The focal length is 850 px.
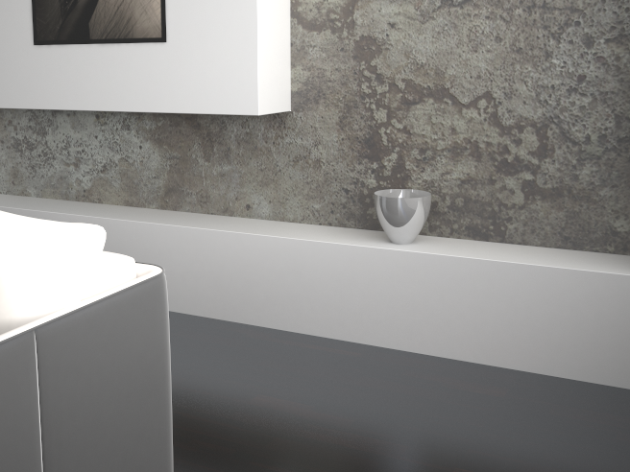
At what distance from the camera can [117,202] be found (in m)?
4.08

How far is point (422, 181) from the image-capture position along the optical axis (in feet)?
11.1

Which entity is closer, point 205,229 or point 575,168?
point 575,168

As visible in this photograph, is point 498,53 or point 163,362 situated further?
point 498,53

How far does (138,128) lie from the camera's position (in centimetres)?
394

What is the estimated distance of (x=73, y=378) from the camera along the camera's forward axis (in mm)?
1518

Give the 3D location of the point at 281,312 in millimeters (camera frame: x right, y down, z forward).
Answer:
(-136, 308, 3459)

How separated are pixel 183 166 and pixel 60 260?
2346mm

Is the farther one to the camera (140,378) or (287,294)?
(287,294)

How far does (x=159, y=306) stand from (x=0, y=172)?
9.79ft

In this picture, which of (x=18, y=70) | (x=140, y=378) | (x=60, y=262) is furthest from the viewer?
(x=18, y=70)

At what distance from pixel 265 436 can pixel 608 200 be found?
59.3 inches

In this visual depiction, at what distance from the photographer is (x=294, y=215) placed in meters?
3.67

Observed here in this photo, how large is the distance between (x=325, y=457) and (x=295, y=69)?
1.73m

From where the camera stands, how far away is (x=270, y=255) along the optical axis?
135 inches

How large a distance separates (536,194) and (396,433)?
1136 mm

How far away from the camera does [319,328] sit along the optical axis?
3.40 m

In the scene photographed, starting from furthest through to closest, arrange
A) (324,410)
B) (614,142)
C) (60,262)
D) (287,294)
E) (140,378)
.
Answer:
1. (287,294)
2. (614,142)
3. (324,410)
4. (140,378)
5. (60,262)

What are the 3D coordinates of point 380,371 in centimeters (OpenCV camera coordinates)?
(23, 48, 305)

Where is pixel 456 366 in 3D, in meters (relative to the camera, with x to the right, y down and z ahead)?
(0.50, 0.46, 3.11)

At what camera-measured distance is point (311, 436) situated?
8.32ft

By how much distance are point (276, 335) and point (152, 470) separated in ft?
5.36

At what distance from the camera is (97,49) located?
3.61m
